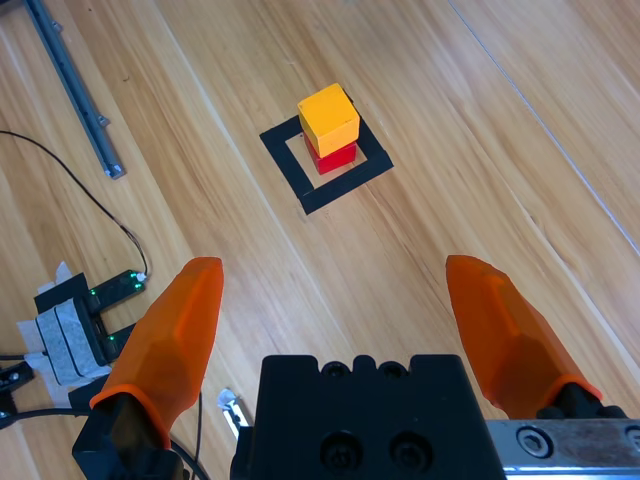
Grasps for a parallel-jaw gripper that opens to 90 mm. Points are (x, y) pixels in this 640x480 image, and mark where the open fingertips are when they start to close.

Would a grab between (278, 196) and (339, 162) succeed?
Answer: No

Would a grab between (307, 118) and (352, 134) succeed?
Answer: No

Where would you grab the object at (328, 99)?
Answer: [[297, 142], [360, 114]]

